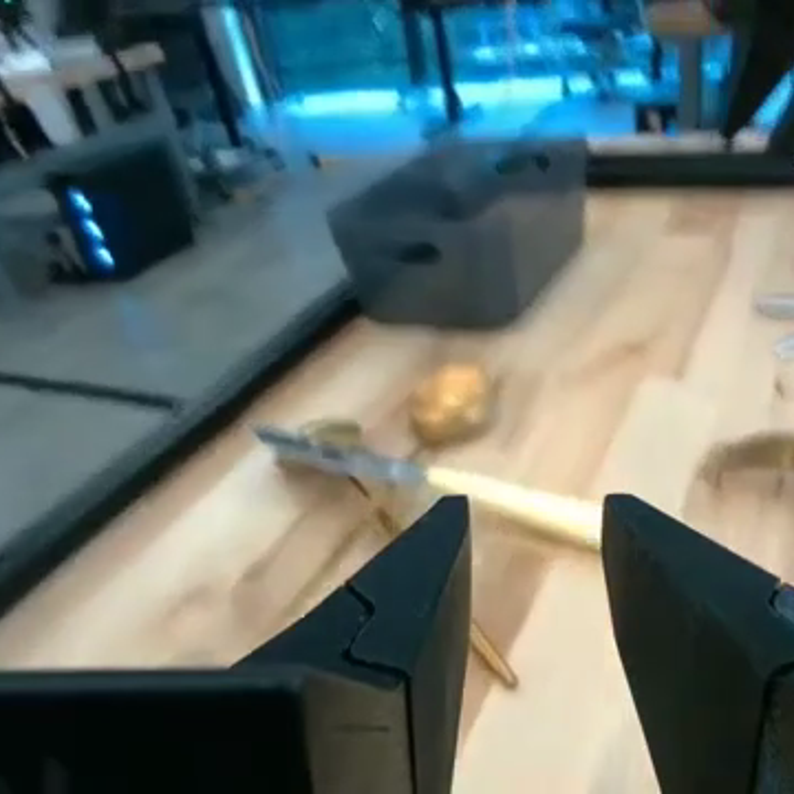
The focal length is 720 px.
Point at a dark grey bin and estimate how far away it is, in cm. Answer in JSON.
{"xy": [459, 232], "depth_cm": 47.1}
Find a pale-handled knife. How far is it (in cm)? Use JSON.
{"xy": [563, 517], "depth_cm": 31.8}
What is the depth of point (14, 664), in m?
0.302
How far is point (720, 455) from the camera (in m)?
0.344
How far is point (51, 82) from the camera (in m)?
2.963
